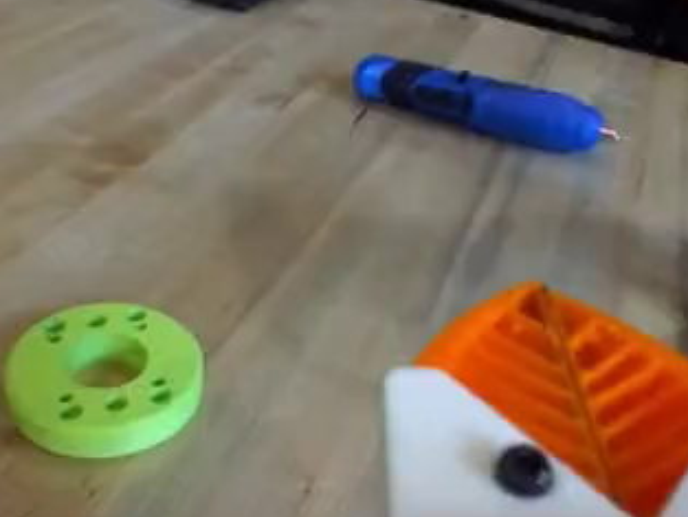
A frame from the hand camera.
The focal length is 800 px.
[INFO] camera-nearest of the spot at pixel (264, 38) and the blue screwdriver at pixel (482, 102): the blue screwdriver at pixel (482, 102)
[INFO] sensor-to-spot at pixel (181, 265) distance: 0.490 m
[INFO] the spot at pixel (526, 40) z distance from camera: 0.914 m
[INFO] the spot at pixel (526, 40) to the blue screwdriver at pixel (482, 102) straight line: 0.277 m
[INFO] the spot at pixel (354, 139) distance to camera: 0.658 m
